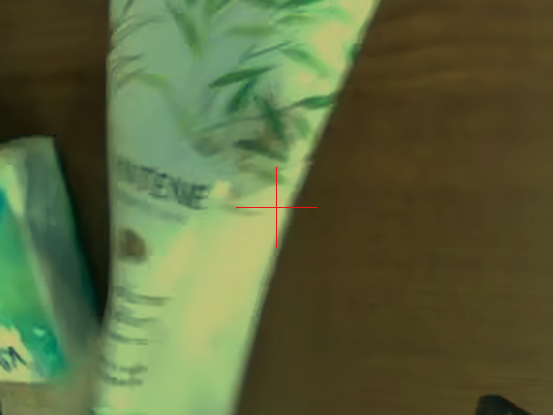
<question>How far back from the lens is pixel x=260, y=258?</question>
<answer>15.4 centimeters</answer>
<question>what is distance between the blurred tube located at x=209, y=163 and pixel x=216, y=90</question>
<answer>1.7 centimeters</answer>
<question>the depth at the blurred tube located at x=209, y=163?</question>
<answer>13.8 centimeters</answer>
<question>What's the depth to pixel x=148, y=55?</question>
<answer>14.2 centimeters</answer>
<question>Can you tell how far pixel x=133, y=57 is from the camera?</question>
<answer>14.4 centimeters</answer>
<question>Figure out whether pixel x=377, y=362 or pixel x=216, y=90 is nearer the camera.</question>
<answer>pixel x=216, y=90</answer>
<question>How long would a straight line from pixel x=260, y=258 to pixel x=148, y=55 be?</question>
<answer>5.6 centimeters</answer>
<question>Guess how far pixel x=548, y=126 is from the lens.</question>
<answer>15.7 centimeters</answer>
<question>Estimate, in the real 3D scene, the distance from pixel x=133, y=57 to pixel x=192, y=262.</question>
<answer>5.1 centimeters</answer>
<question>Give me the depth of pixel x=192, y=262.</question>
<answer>14.3 centimeters</answer>
